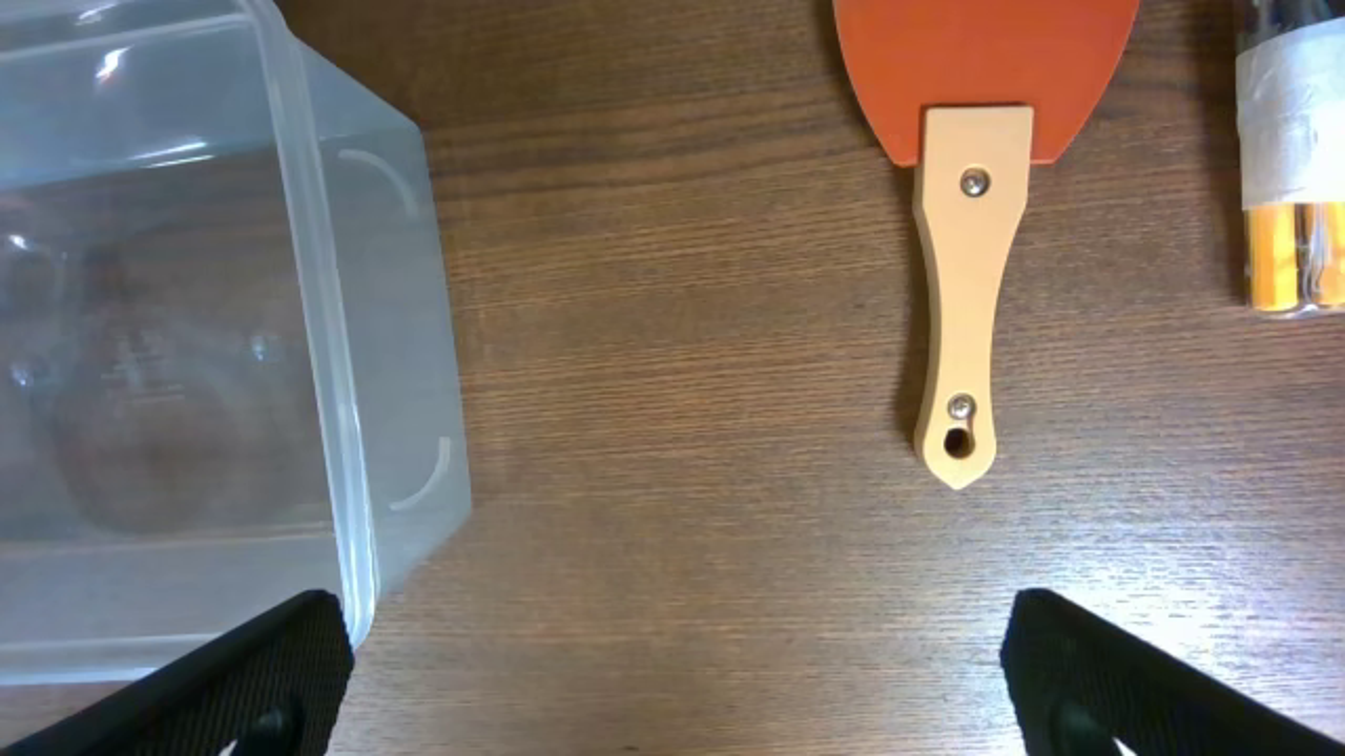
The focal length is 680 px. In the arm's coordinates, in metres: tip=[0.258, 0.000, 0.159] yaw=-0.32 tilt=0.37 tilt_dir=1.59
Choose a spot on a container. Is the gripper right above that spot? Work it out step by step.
Container: pixel (236, 454)
Going straight down, the gripper lands at: (724, 430)
Offset right in the image ≈ -0.211 m
Offset up in the image ≈ -0.017 m
Image right, in the arm's axes = (cos(yaw), sin(yaw)) = (cos(-0.32), sin(-0.32)) = (0.949, -0.315)
Image up, in the arm's axes = (-sin(yaw), cos(yaw)) = (0.315, 0.949)
Move = offset right · image right + offset up · image up = -0.211 · (0.949, -0.315) + (-0.017) · (0.315, 0.949) = (-0.206, 0.050) m
Target = tip + move = (0.258, 0.000) + (-0.206, 0.050) = (0.052, 0.050) m
Length of the move = √((-0.206)² + 0.050²) = 0.212 m
Lined up (within 0.02 m)? 0.212 ≥ 0.02, so no
